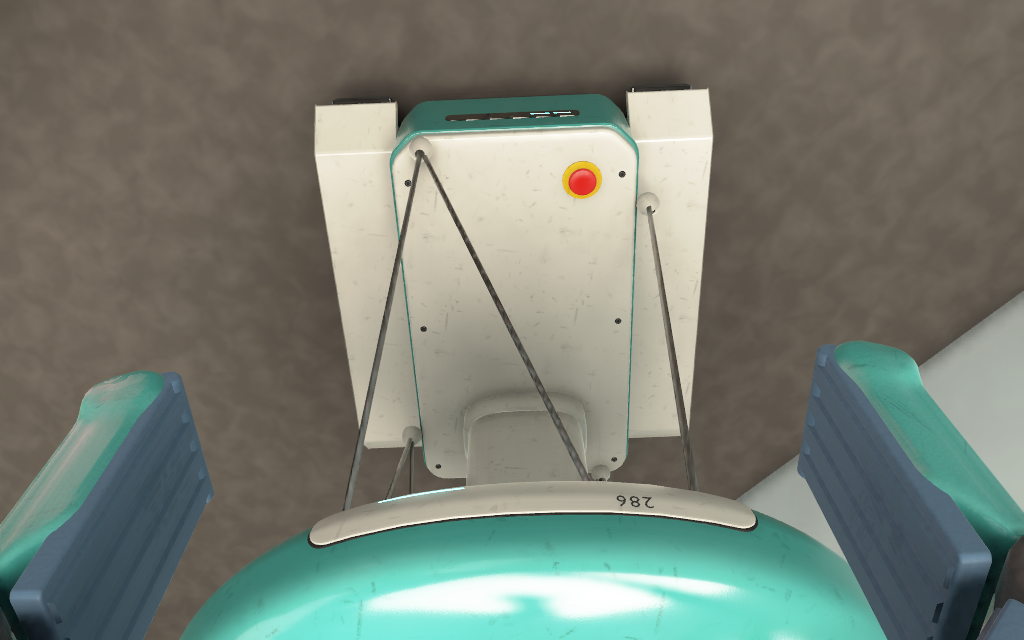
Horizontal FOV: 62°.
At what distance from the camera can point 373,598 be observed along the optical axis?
477 mm

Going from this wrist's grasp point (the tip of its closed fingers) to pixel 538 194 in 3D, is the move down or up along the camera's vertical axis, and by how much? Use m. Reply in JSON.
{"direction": "up", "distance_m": 0.168}

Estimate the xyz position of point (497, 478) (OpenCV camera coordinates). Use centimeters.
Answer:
(-1.8, 19.3, 103.3)

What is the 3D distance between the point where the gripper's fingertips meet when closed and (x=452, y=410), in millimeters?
1061

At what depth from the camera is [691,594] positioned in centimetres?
47.5

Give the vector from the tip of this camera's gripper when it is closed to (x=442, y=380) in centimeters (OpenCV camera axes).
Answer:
(-9.4, 6.7, 102.6)

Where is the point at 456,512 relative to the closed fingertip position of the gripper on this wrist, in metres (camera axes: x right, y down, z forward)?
(-0.031, 0.098, 0.366)

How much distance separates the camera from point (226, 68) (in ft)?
3.807

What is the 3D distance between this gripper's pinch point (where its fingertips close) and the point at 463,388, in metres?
1.038

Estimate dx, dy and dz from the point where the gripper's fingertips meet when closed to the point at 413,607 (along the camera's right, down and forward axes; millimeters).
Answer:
(-54, 146, 340)

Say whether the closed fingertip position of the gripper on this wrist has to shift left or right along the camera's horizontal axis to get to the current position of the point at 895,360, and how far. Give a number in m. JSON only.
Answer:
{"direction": "right", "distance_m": 0.057}

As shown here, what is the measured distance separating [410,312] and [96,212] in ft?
1.749

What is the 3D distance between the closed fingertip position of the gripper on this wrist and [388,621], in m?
0.382

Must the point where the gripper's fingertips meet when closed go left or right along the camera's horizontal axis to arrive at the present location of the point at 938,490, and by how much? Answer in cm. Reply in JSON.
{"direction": "right", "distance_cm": 5.2}

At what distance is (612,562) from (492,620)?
75mm

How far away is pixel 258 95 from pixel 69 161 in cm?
30.1

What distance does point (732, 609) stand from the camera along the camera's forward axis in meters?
0.480

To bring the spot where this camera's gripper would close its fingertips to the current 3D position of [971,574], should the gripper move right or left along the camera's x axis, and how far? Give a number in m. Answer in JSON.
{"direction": "right", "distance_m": 0.052}

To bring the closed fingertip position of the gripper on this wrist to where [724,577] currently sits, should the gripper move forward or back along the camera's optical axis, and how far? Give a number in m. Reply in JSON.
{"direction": "forward", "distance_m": 0.343}

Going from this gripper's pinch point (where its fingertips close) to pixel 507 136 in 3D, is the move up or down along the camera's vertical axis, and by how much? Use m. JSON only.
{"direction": "up", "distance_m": 0.230}
